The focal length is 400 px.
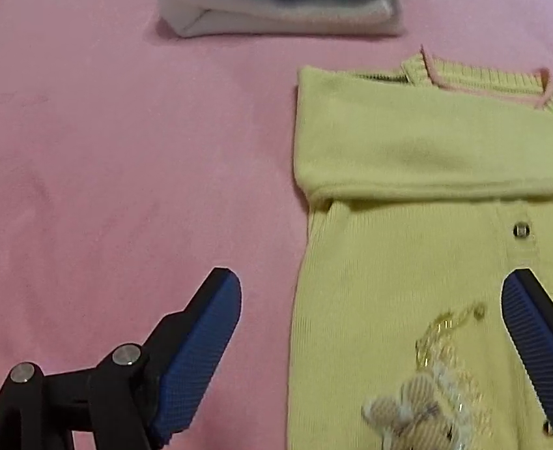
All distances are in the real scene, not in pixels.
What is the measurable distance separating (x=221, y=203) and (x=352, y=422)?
0.17 m

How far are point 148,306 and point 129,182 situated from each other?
0.10 m

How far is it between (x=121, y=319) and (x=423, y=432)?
196mm

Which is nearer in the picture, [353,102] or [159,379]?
[159,379]

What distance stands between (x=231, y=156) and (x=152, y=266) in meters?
0.11

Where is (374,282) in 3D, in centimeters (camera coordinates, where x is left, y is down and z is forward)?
(-6.1, 3.7, 24.8)

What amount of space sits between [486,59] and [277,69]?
22.1 cm

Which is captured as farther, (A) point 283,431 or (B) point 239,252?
(B) point 239,252

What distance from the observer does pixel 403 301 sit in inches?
9.45

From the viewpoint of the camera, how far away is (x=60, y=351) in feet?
0.79

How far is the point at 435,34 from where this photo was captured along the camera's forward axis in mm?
373

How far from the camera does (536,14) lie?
393 millimetres

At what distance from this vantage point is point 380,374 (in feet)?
0.72

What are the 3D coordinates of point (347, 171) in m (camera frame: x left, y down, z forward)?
(-0.051, -0.038, 0.284)

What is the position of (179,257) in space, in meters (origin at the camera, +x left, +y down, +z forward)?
(0.067, 0.023, 0.269)

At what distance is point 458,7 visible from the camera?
40.0 centimetres

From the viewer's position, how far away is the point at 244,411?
0.730 feet

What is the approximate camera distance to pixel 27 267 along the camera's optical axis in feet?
0.89

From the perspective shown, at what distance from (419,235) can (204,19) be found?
0.32m

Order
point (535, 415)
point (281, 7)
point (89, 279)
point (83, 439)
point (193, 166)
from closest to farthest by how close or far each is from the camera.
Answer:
point (535, 415) → point (83, 439) → point (89, 279) → point (193, 166) → point (281, 7)

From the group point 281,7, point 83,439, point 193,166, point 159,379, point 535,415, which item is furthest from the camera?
point 281,7

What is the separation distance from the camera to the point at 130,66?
0.38 m

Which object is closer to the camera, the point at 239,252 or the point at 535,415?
the point at 535,415
